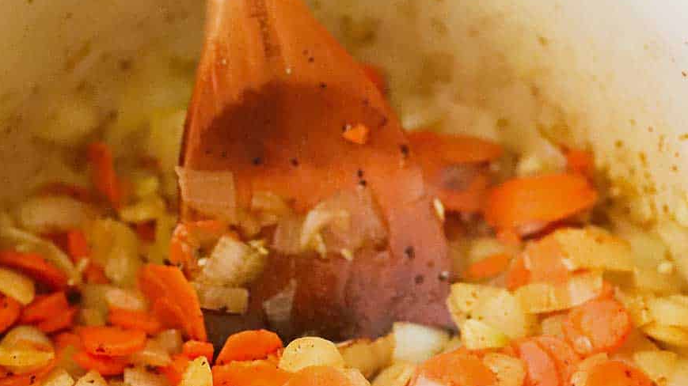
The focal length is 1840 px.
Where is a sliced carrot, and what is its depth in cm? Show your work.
Location: (538, 201)
Edges: (485, 211), (594, 190)
Apparent size = √((594 - 485)² + (211 - 190)²) = 111 px
Physical size ≈ 3.5 cm
Distance from the camera = focal length · physical size / apparent size = 1840 · 3.5 / 111 = 58.0 cm
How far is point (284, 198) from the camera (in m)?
0.564
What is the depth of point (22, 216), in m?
0.576
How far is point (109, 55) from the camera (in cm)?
58.8
